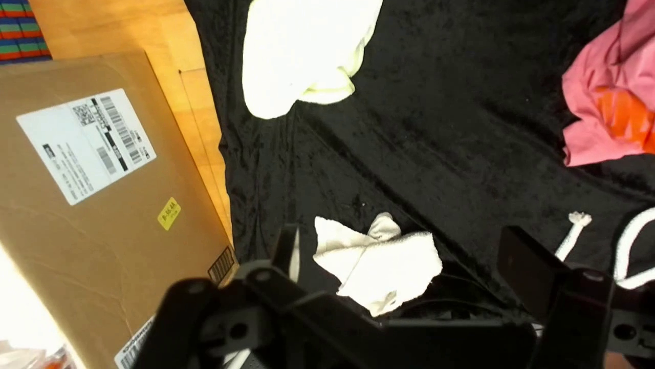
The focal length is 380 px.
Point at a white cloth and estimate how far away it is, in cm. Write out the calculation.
Pixel: (383, 263)
Edge pixels: (323, 268), (440, 260)
Size in the image = sqrt((440 - 323)**2 + (268 - 260)**2) = 117 px
True size ~ 18.0 cm
Depth = focal length * true size / size in the image = 380 * 18.0 / 117 = 58.5 cm
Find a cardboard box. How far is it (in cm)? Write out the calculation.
Pixel: (112, 231)
Edge pixels: (34, 63), (149, 318)
Size in the image = sqrt((149 - 34)**2 + (318 - 63)**2) = 280 px
True size ~ 32.1 cm
Depth = focal length * true size / size in the image = 380 * 32.1 / 280 = 43.6 cm
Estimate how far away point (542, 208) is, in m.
0.530
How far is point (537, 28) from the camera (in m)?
0.444
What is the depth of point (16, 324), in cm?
39.4
